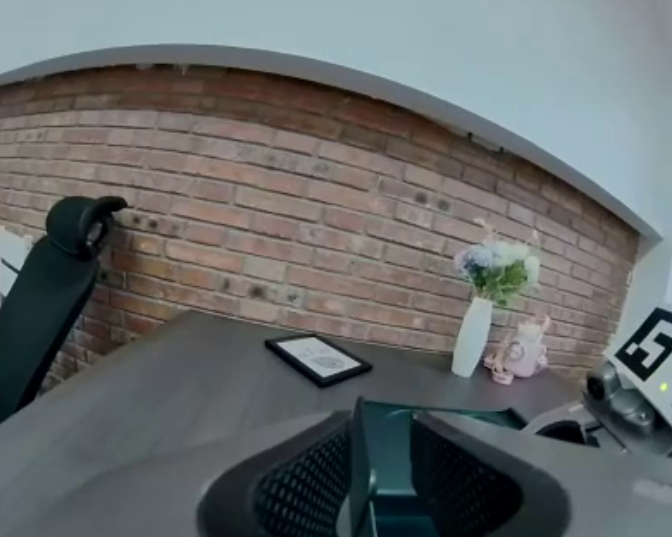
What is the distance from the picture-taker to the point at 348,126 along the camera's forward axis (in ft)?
2.190

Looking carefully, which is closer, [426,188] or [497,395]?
[497,395]

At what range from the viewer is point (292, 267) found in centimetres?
69.7

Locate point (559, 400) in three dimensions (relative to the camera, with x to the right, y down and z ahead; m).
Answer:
(0.567, 0.341, 0.469)

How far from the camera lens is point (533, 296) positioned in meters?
0.730

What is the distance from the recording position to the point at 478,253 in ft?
1.739

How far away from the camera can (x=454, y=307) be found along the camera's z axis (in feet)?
2.369

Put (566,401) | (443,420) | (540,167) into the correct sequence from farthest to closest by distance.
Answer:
(540,167) > (566,401) > (443,420)

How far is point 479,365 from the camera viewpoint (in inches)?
26.36

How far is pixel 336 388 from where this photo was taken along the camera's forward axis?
1.478 feet

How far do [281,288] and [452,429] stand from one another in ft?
2.149

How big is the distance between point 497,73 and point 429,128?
9.63 inches

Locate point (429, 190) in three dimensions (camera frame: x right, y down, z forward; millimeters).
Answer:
(260, -227, 690)

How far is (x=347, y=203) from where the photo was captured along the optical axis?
0.687 m

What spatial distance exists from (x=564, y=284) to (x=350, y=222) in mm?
813

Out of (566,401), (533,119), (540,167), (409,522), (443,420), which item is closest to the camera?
(443,420)

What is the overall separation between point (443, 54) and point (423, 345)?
2.661 feet

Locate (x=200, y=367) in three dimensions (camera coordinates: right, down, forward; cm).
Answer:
(-24.5, 17.1, 42.9)

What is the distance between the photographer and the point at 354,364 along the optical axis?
1.792ft

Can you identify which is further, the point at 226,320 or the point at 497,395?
the point at 226,320

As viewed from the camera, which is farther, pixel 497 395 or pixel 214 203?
pixel 214 203

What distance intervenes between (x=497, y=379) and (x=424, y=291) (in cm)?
32.1

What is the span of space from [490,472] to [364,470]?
0.200m
